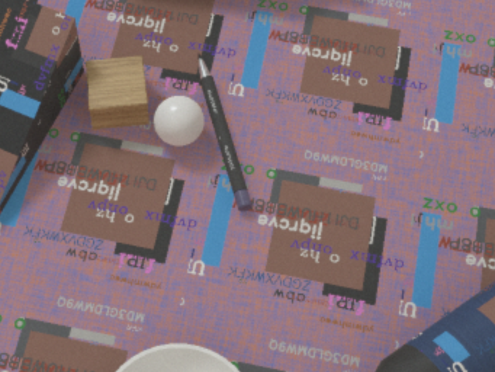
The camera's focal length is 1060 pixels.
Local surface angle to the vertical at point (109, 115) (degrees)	0 degrees
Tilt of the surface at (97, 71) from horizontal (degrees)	0 degrees
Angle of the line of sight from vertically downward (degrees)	26 degrees
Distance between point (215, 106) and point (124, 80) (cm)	8 cm
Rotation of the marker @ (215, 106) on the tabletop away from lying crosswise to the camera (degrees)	75 degrees
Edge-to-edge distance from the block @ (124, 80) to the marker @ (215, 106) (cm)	5 cm
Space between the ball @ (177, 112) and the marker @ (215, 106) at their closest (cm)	1 cm
